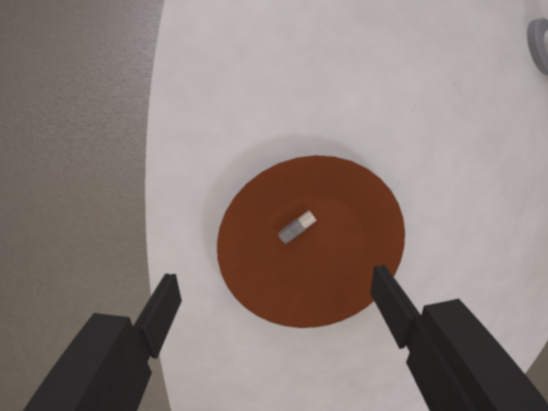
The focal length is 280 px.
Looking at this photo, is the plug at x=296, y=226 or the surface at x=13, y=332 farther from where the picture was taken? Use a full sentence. Measured from the camera, the farther of the plug at x=296, y=226 and the surface at x=13, y=332 is the surface at x=13, y=332.
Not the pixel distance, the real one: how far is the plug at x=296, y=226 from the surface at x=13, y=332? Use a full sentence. The Euclidean distance from the plug at x=296, y=226 to the surface at x=13, y=332 measures 2172mm.
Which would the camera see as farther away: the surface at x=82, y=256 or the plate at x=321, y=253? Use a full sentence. Between the surface at x=82, y=256 and the plate at x=321, y=253, the greater distance from the camera belongs to the surface at x=82, y=256.
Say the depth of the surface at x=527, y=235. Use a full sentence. The range from the camera to the surface at x=527, y=235 is 332mm.
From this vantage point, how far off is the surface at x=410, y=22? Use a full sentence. The camera sees the surface at x=410, y=22 at a depth of 245mm.
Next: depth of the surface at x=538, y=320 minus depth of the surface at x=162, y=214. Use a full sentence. The extra depth of the surface at x=538, y=320 over the surface at x=162, y=214 is 99mm.
